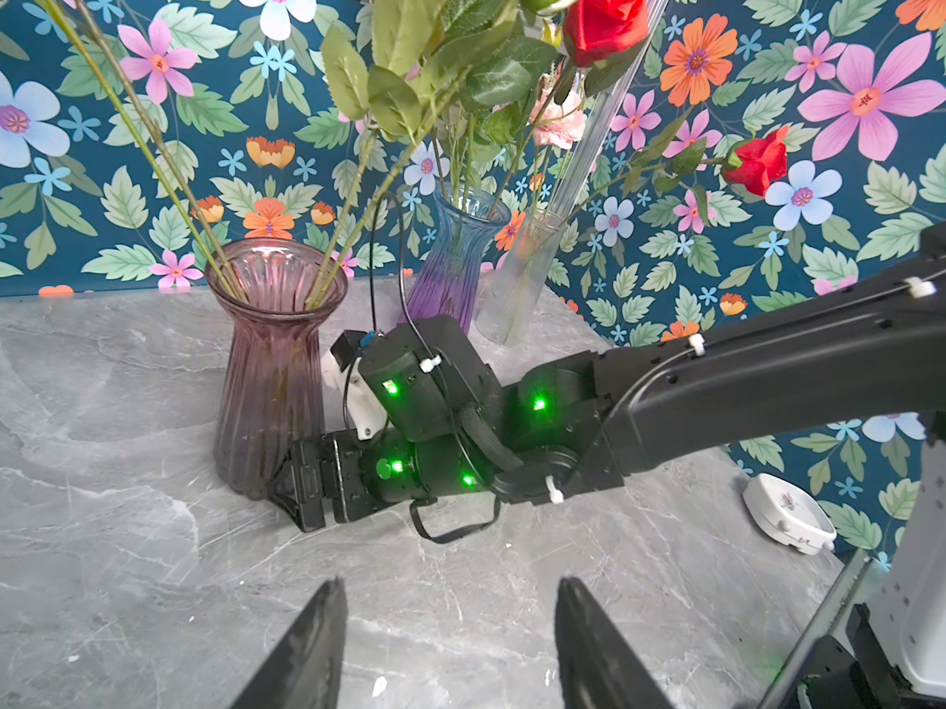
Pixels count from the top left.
end effector to the vase at (x=271, y=410) axial: 24.2 centimeters
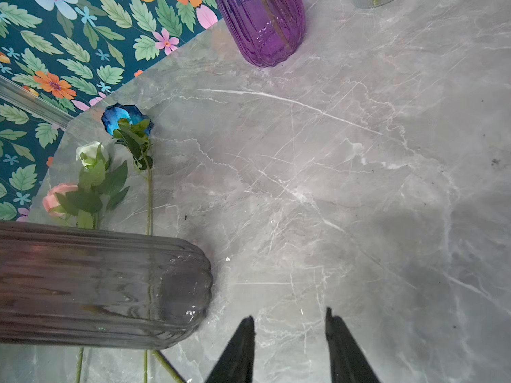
end effector to the purple vase at (x=266, y=24) axial: 30.7 centimeters
